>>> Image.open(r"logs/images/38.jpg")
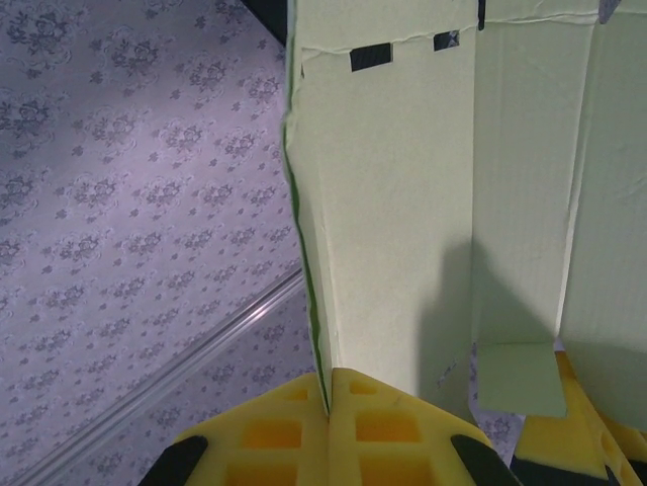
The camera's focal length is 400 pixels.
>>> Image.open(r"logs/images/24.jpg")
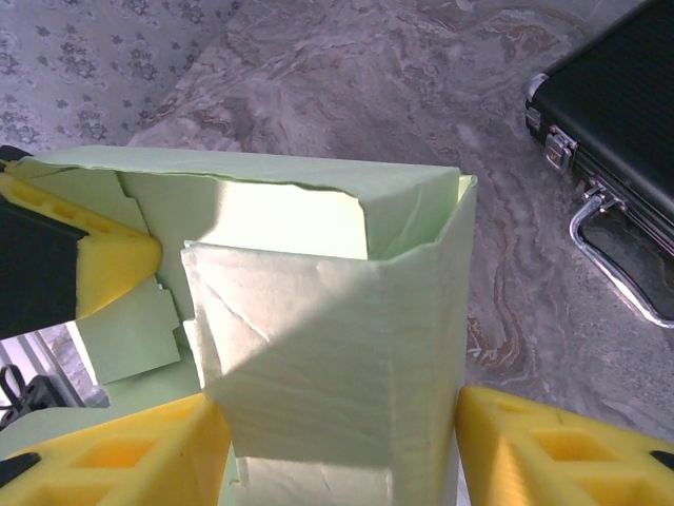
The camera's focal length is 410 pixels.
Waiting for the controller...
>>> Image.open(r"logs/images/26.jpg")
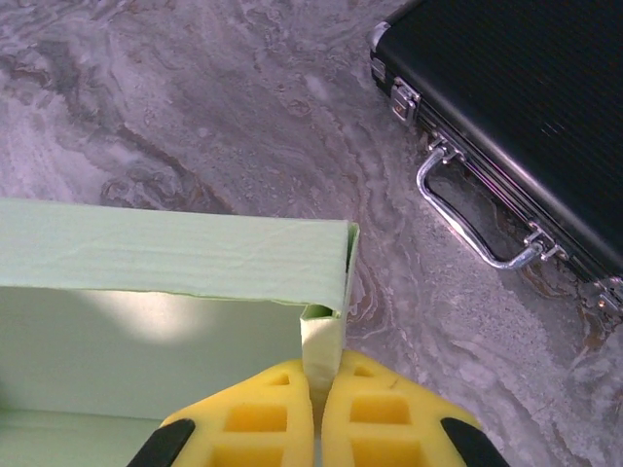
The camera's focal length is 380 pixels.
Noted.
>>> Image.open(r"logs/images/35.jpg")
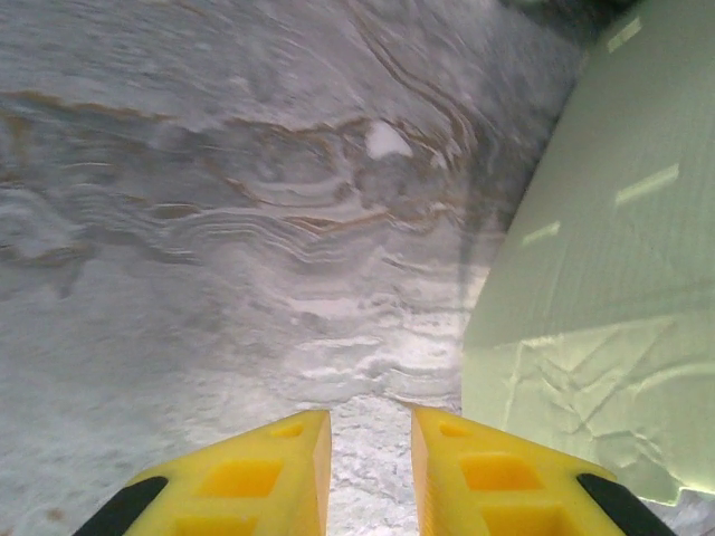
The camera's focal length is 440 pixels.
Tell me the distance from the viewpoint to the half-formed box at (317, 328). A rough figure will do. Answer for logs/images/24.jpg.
I'd estimate 3 inches.
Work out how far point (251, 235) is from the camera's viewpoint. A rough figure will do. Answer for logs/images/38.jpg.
That's 29 inches.
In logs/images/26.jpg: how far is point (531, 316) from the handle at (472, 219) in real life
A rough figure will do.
approx 3 inches
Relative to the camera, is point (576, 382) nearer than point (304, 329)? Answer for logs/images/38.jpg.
Yes.
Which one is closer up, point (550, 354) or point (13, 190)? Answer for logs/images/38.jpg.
Point (550, 354) is in front.
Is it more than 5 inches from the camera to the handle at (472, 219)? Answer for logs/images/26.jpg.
Yes.
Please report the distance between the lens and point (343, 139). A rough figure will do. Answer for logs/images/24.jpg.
18 inches.
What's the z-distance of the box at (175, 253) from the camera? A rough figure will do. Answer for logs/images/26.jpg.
Looks like 3 inches.
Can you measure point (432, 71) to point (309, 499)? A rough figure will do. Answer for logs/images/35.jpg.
It's about 8 inches.
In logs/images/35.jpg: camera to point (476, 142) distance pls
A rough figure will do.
Somewhere near 8 inches.
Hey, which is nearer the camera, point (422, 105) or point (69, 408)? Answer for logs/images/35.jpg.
Point (69, 408), I think.
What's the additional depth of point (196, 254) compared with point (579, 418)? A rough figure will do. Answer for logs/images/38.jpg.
Close to 20 inches.
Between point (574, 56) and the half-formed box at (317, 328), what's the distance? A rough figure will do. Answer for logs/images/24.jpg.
13 inches
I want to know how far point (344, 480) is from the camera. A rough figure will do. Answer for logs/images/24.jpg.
Depth: 3 inches.
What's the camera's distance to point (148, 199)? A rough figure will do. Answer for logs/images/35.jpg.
I'd estimate 6 inches.
